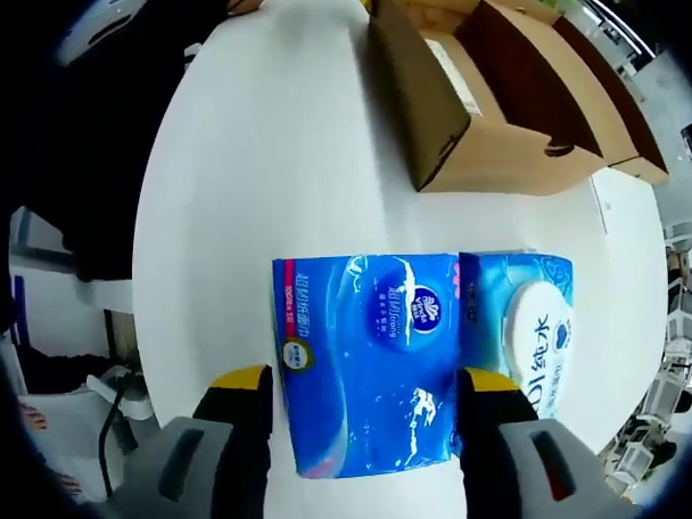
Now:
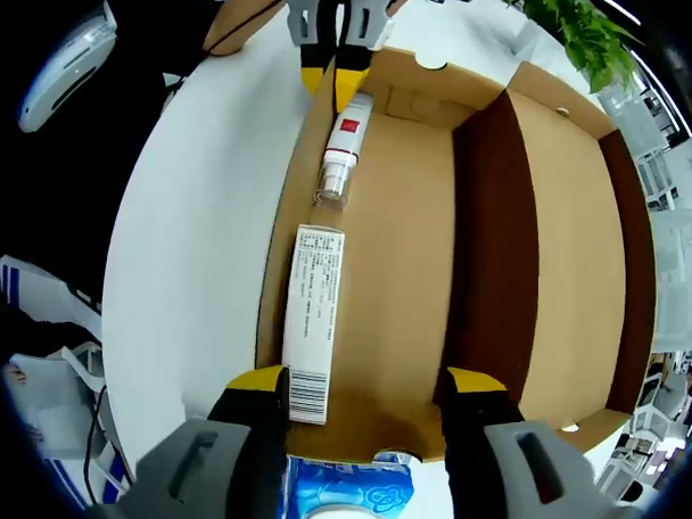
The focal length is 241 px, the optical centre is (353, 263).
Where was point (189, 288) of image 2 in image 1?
[279, 128]
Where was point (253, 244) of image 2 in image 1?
[342, 86]
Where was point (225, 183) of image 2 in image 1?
[298, 62]
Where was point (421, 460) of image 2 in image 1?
[571, 146]
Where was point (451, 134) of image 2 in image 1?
[453, 36]
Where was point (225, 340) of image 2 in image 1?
[333, 158]
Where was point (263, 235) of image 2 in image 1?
[349, 80]
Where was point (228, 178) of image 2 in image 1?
[299, 59]
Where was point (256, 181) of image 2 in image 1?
[328, 57]
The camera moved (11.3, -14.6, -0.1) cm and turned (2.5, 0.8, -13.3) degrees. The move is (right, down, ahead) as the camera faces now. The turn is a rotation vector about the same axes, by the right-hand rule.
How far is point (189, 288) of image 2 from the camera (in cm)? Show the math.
In image 1: (279, 128)
Lens distortion: too large to triangulate
Depth by eye ≈ 18.6 cm
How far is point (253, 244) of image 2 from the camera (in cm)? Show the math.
In image 1: (342, 86)
Lens distortion: too large to triangulate
Depth by eye ≈ 19.8 cm
